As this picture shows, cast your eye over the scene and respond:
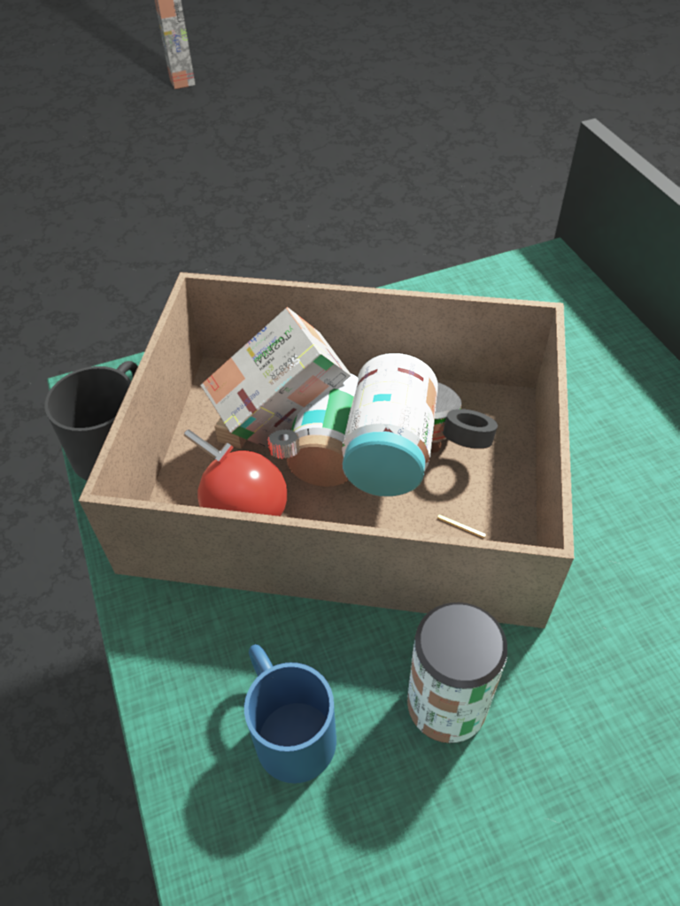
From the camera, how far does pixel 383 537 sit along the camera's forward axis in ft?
1.99

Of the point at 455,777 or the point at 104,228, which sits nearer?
the point at 455,777

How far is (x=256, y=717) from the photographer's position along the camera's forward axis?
1.975 feet

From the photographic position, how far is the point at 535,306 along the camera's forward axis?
0.77 m

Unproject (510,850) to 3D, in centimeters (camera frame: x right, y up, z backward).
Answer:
(12.7, -29.6, -57.2)

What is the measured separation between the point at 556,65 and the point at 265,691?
112.23 inches

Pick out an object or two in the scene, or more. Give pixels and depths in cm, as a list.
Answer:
- gear [283,443]: 71.4 cm
- mug [290,718]: 63.3 cm

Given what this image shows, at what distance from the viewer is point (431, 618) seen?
21.98 inches

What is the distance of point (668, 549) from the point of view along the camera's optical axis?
2.397ft

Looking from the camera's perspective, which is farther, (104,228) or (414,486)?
(104,228)

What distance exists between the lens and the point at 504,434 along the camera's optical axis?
2.691ft

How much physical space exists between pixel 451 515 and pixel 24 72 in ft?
9.45

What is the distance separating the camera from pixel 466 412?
76.7 centimetres

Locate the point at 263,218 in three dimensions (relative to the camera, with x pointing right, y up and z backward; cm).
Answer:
(-22.4, 68.8, -224.9)

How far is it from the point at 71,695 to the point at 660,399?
108.9 cm

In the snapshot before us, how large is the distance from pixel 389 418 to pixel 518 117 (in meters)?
2.29

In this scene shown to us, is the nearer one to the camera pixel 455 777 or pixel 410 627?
pixel 455 777

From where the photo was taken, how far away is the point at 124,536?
0.67 metres
